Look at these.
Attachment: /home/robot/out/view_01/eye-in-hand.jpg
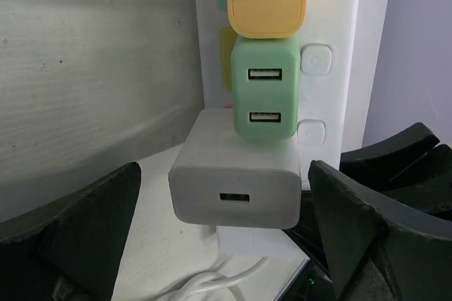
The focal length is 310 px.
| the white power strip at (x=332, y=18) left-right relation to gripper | right |
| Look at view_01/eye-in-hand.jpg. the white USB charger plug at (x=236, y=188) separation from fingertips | 1.0 in |
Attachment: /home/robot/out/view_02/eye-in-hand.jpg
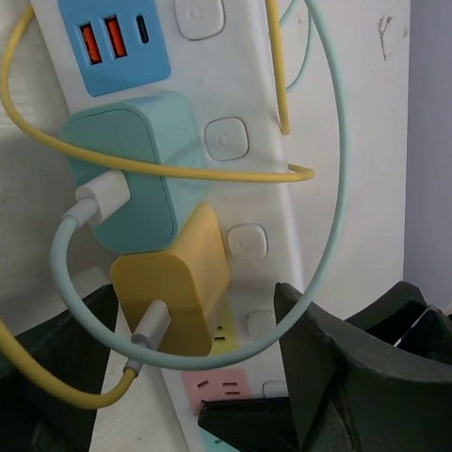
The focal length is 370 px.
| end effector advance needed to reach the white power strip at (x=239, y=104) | 1.3 in |
